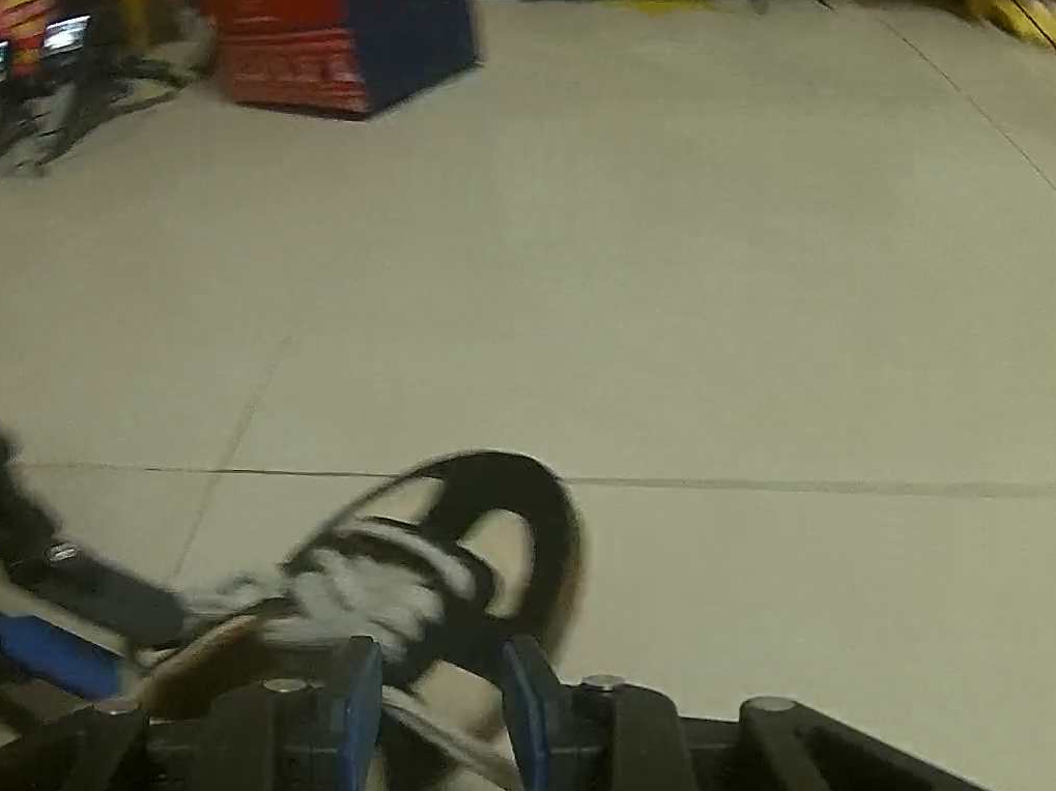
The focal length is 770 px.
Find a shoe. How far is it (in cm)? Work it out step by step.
Pixel: (451, 561)
Opposite edges: (303, 543), (488, 735)
Apparent size = sqrt((488 - 303)^2 + (735 - 543)^2) = 267 px
True size ≈ 8.8 cm
Distance = focal length * true size / apparent size = 770 * 8.8 / 267 = 25.4 cm
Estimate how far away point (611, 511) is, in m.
0.329
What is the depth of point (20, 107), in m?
0.865
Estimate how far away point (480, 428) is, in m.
0.377
